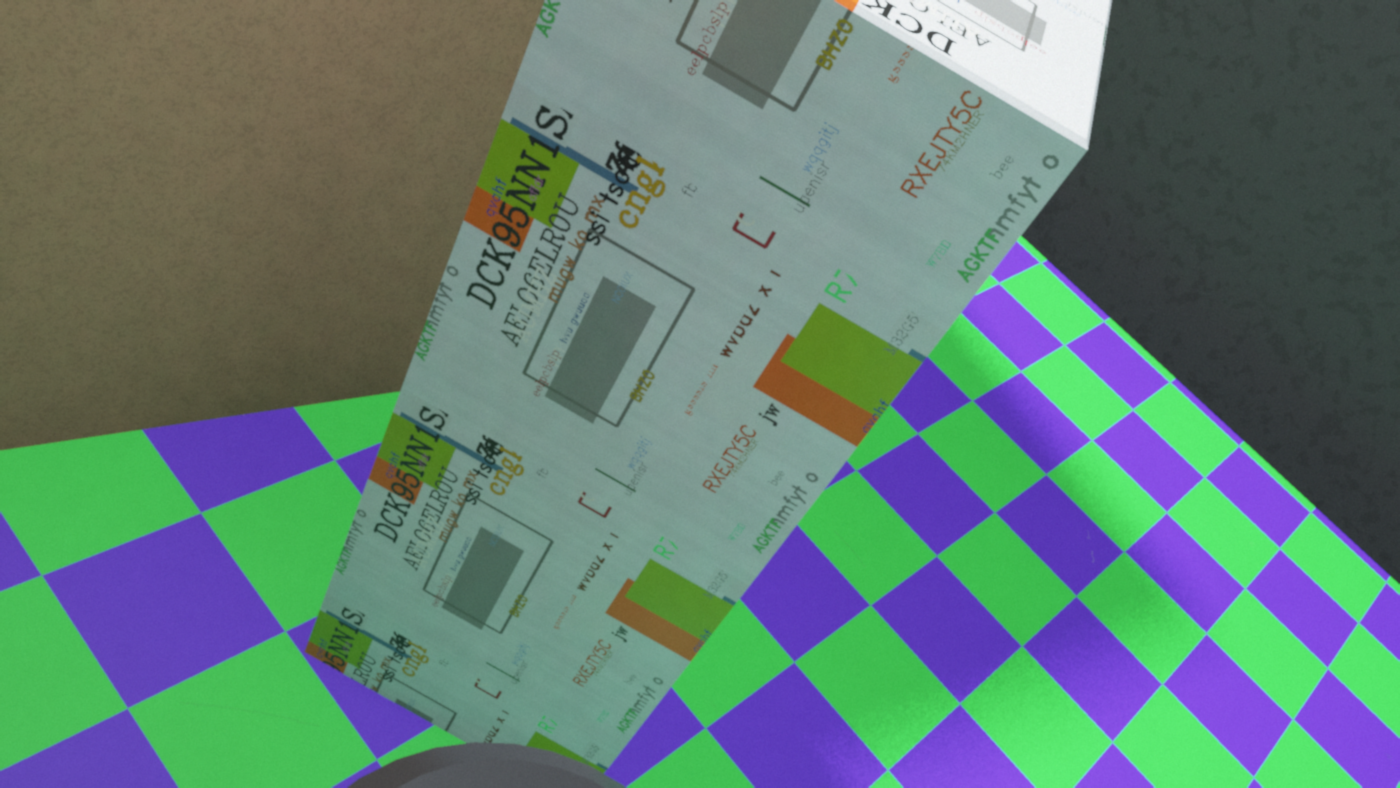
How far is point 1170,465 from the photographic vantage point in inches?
18.73

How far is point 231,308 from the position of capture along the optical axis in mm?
286

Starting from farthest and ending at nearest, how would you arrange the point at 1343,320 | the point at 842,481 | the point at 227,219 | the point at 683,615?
the point at 1343,320 > the point at 842,481 > the point at 227,219 > the point at 683,615

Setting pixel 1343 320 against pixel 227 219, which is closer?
pixel 227 219

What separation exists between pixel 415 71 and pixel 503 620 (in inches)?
4.51

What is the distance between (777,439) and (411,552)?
87mm

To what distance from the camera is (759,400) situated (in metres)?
0.198

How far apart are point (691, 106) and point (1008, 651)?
0.252m

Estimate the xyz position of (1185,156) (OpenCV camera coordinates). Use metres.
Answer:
(0.215, -0.105, 0.551)

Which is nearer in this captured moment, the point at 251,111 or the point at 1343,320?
the point at 251,111

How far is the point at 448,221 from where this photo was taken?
30.0 cm

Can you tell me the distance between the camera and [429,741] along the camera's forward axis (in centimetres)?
28.0

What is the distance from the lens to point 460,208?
29.9 centimetres

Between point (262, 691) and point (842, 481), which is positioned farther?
point (842, 481)

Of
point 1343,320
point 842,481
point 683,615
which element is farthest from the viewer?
point 1343,320

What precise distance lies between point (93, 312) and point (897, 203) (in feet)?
0.603

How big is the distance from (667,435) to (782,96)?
6.5 centimetres

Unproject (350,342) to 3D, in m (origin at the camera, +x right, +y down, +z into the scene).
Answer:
(-0.089, -0.013, 0.317)

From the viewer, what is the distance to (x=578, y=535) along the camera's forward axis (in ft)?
0.754

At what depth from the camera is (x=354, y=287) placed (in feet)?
0.990

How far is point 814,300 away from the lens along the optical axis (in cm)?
18.3

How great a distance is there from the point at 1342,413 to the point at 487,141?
1.377 feet

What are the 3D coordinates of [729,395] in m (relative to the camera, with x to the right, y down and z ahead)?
(0.005, 0.000, 0.199)
